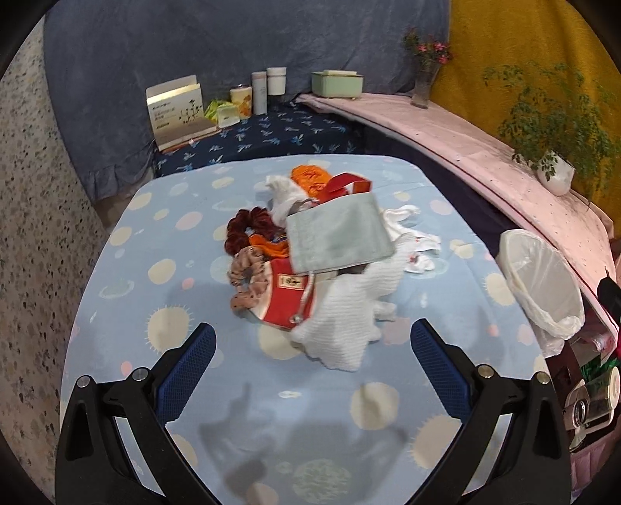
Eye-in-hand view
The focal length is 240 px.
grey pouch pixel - (339, 233)
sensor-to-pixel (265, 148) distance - 0.63 m
